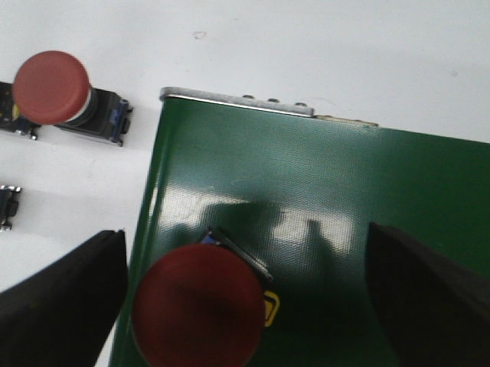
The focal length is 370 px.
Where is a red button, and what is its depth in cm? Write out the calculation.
Position in the image: (51, 87)
Edges: (17, 104), (85, 70)
Apparent span = sqrt((85 - 17)^2 + (104 - 70)^2) = 76 px
True span: about 3.7 cm
Distance from the camera = focal length * true span / apparent span = 370 * 3.7 / 76 = 18.0 cm
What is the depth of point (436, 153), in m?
0.187
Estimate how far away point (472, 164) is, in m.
0.186
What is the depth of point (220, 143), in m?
0.189
